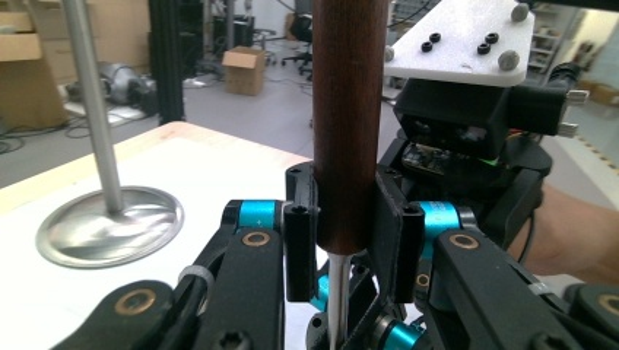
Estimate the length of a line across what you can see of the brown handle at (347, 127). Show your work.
True span ≈ 1.7 cm
Opposite edges: (314, 127), (377, 127)
Apparent span = 377 - 314 = 63 px
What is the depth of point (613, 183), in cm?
238.6
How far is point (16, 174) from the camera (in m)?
1.410
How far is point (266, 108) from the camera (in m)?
2.659
